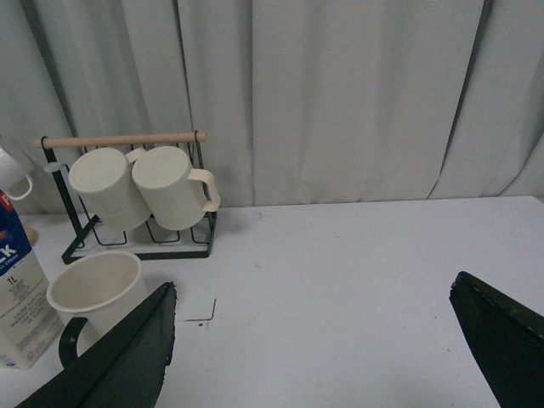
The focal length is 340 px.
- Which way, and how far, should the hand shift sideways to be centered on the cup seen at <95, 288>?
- left: 21.9 cm
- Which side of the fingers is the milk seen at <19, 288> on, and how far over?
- left: 27.0 cm
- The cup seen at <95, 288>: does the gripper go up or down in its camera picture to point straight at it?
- down
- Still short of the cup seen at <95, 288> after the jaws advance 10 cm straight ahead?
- yes
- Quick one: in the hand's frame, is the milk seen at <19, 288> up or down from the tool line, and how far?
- down: 17.6 cm
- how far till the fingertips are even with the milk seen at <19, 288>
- roughly 18.1 cm
